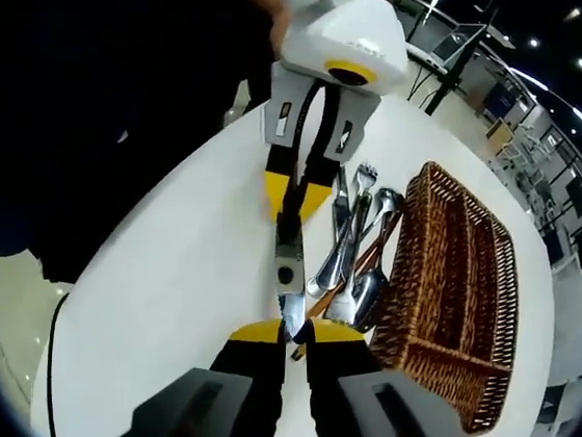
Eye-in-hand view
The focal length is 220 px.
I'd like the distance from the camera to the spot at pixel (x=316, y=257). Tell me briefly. 0.22 m.
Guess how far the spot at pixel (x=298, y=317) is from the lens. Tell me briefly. The spot at pixel (x=298, y=317) sits about 0.13 m away.
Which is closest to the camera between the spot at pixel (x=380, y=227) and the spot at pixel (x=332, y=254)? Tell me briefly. The spot at pixel (x=332, y=254), I think.
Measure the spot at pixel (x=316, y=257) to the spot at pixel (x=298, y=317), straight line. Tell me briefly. Close to 0.09 m.
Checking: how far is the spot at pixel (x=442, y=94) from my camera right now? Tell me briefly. Somewhere near 0.60 m.
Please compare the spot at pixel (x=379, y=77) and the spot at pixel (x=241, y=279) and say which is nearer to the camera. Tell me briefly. I'd say the spot at pixel (x=379, y=77).
